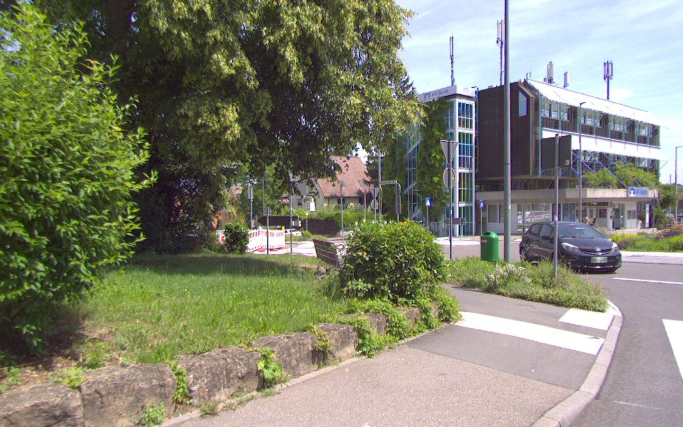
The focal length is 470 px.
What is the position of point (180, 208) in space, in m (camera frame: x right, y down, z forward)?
(-5.83, -0.16, 16.60)

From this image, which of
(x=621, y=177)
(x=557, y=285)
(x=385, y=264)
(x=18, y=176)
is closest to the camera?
(x=18, y=176)

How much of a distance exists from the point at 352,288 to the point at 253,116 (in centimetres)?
305

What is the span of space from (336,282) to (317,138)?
3271 millimetres

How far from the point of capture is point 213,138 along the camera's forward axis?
705 cm

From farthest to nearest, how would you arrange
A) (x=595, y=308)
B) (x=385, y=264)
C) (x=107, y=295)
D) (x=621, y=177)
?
(x=621, y=177), (x=595, y=308), (x=385, y=264), (x=107, y=295)

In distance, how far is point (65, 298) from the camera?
504 cm

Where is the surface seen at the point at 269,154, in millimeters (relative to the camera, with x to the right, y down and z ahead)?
(-1305, -1011, 8379)

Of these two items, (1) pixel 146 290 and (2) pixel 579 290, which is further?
(2) pixel 579 290

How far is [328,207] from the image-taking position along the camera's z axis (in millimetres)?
58949

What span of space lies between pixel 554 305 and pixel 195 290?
234 inches

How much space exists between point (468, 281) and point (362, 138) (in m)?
4.12

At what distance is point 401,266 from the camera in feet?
20.5

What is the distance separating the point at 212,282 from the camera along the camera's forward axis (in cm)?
659

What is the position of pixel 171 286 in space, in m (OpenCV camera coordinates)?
(-2.21, 0.91, 5.95)

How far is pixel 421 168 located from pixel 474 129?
6031 mm

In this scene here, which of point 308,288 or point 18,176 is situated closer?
point 18,176

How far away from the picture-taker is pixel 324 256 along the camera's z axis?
1055 cm

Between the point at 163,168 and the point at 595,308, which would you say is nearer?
the point at 595,308

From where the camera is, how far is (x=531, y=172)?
4342 cm

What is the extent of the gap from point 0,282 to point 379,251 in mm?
4354

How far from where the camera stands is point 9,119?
264cm

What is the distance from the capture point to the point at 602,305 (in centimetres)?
828
